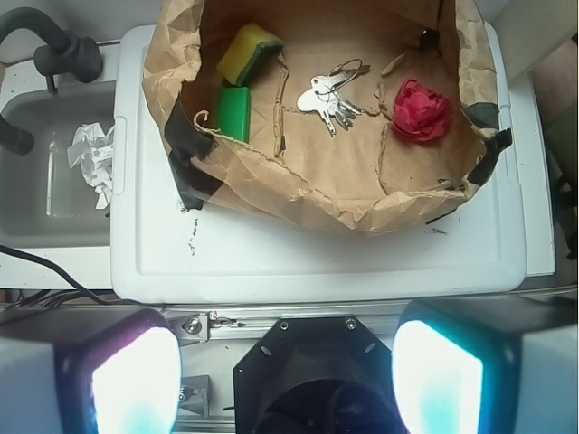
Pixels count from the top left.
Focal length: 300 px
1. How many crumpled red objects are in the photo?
There is one crumpled red object.
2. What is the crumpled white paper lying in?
The crumpled white paper is lying in the grey sink on the left.
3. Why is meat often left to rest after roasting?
Resting lets the juices settle back through the meat, so less runs out when it is carved.
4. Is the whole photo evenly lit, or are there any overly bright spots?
It isn't even, as there are glaring, washed-out bright spots near the bottom left and bottom right.
5. Let me know the depth of the basin near x=54, y=181. (Unit: centimetres) Round it.
Looks like 33 cm.
